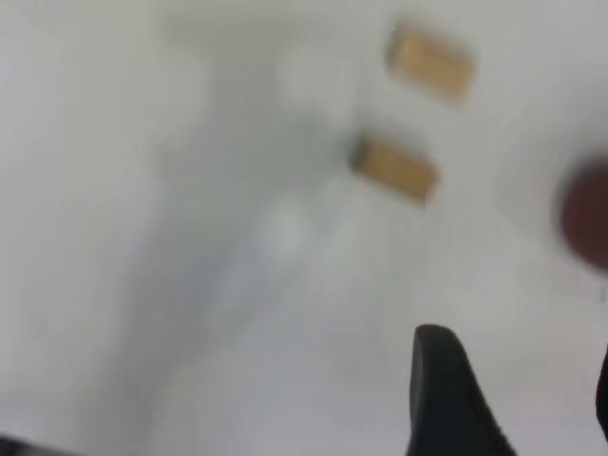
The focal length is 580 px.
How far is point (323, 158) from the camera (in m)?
0.480
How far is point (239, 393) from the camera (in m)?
0.509
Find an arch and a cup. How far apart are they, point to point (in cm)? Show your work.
Arch: at (394, 170), depth ≈ 45.9 cm
Cup: at (584, 214), depth ≈ 48.9 cm
Gap in the image plane ≈ 16.5 cm
Depth gap = 48.9 - 45.9 = 3.0 cm
Straight-line distance = √(gap in the image plane² + depth gap²) = √(16.5² + 3.0²) = 16.8 cm
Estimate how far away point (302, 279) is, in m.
0.498
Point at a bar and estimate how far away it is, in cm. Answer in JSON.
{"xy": [432, 62], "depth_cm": 47.3}
